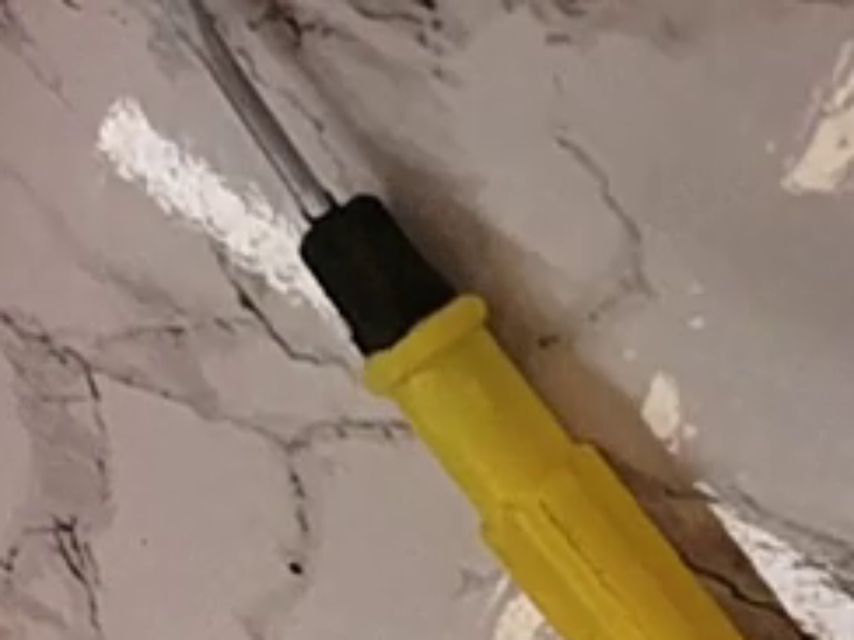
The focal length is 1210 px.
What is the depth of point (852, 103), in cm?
14.5
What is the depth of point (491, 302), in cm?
16.3
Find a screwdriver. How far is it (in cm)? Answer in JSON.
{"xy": [572, 536], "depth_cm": 14.7}
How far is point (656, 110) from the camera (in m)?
0.152
